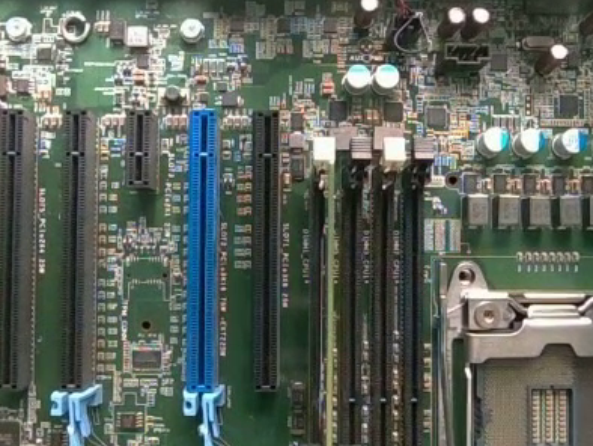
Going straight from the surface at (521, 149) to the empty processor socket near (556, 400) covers 8.5 cm.
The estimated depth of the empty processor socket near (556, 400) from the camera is 19.5 cm.
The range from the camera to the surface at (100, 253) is 19.8 cm.
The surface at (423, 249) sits 19.8 cm from the camera.
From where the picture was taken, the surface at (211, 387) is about 18.7 cm away.
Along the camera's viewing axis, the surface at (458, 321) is 19.6 cm out.
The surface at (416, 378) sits 19.5 cm from the camera.
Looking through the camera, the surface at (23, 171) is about 19.1 cm away.
